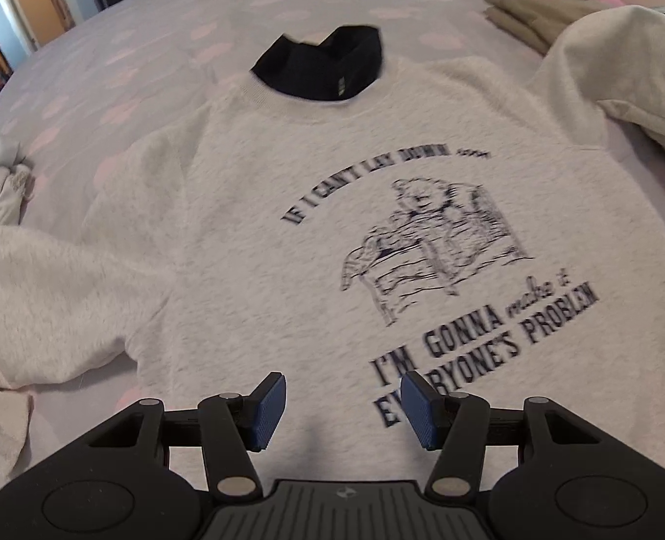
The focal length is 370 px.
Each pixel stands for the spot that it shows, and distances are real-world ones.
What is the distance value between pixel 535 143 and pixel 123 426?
1.381ft

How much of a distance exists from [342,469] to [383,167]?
248mm

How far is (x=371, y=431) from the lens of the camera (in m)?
0.210

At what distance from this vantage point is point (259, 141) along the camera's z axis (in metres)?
0.344

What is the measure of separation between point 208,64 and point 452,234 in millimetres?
432

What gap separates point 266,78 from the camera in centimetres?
35.6

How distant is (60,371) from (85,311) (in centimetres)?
5.5

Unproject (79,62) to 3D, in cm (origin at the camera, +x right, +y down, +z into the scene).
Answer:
(-58.3, -48.8, 57.9)

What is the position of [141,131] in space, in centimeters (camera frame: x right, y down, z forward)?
(-23.3, -17.2, 37.8)

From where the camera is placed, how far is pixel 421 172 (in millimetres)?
310

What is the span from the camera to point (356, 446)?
0.676ft

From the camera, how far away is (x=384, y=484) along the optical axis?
0.060m

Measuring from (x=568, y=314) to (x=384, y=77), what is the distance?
0.325 m

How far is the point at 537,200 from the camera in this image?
29.4cm

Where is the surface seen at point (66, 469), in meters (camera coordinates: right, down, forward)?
(-0.058, 0.041, 0.053)

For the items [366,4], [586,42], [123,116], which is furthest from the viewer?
[366,4]

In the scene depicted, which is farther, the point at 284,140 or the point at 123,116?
the point at 123,116

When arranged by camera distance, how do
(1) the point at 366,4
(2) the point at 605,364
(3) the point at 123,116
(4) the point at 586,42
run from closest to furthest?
(2) the point at 605,364
(4) the point at 586,42
(3) the point at 123,116
(1) the point at 366,4

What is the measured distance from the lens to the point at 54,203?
330 millimetres

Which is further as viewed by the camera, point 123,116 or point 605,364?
point 123,116

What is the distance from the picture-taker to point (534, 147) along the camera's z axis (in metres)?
0.333

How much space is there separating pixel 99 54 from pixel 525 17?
85.5 cm
